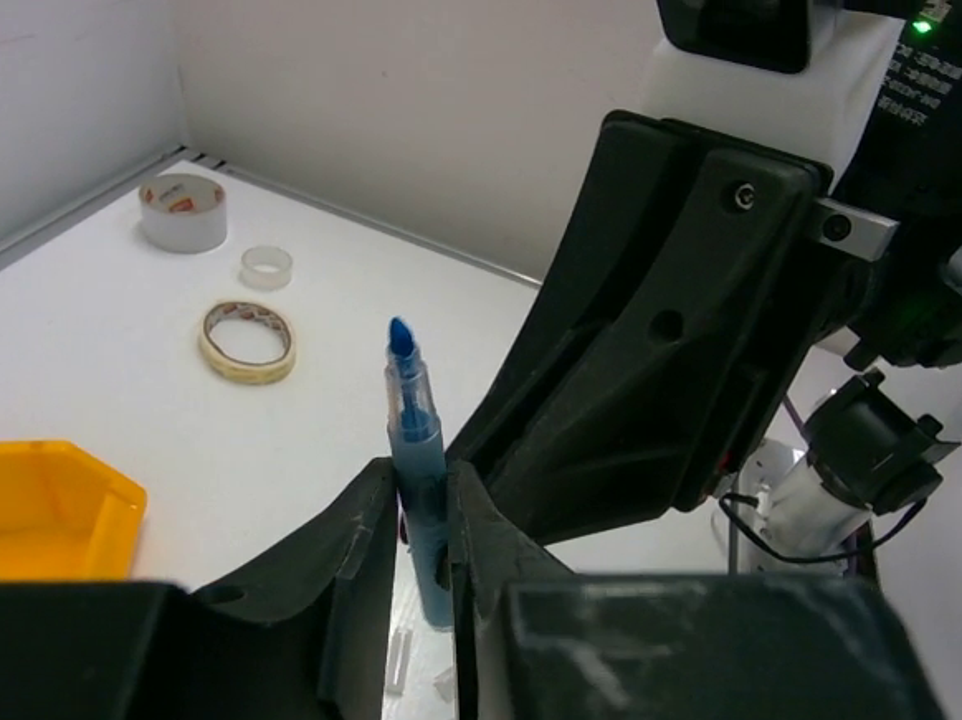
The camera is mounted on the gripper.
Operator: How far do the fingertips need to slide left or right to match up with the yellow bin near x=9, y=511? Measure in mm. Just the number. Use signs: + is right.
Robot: -271
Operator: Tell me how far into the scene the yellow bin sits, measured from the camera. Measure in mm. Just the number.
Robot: 404
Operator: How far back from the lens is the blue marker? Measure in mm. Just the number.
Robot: 124
